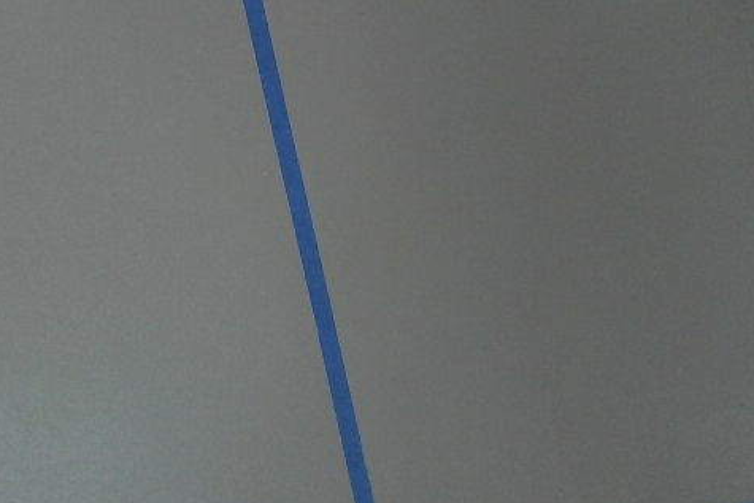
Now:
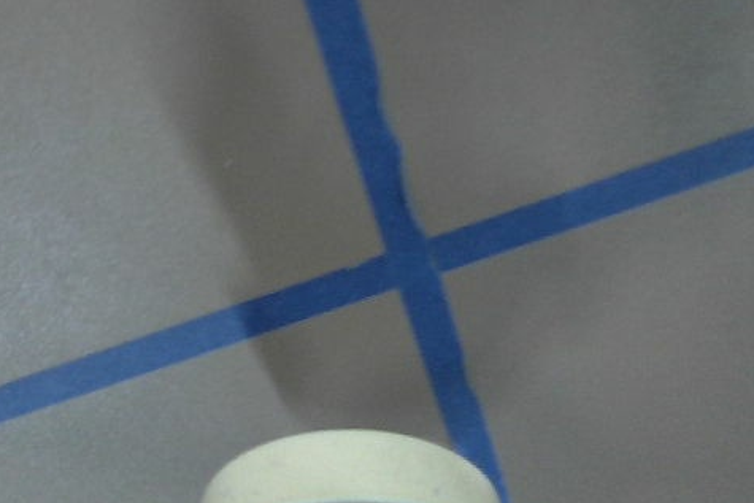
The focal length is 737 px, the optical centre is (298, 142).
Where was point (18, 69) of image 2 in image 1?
[263, 446]
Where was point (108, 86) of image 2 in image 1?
[299, 460]
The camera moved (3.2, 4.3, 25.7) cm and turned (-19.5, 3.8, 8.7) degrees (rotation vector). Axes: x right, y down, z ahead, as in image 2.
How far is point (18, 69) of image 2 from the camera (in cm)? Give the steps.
Match in image 1: (263, 446)
Lens distortion: small
Without the rotation = (263, 446) rotated by (19.5, -3.8, -8.7) degrees = (243, 186)
Parallax in x = 243 - 18 = 225 px
Pixels from centre = 243 - 298 = -55 px
Depth = (focal length · move right - pixels from centre · move ahead) / parallax = (737 · 3.2 - (-55) · 25.7) / 225 = (2358.4 - (-1413.5)) / 225 = 3771.9 / 225 = 16.8 cm
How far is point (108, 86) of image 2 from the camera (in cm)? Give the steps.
Match in image 1: (299, 460)
Lens distortion: small
Without the rotation = (299, 460) rotated by (19.5, -3.8, -8.7) degrees = (278, 192)
Parallax in x = 278 - 108 = 170 px
Pixels from centre = 278 - 298 = -20 px
Depth = (focal length · move right - pixels from centre · move ahead) / parallax = (737 · 3.2 - (-20) · 25.7) / 170 = (2358.4 - (-514)) / 170 = 2872.4 / 170 = 16.9 cm
